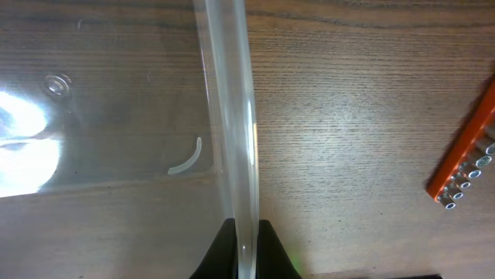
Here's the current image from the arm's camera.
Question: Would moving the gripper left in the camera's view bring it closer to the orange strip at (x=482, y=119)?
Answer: No

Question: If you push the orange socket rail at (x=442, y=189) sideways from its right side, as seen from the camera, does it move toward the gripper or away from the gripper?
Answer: Toward the gripper

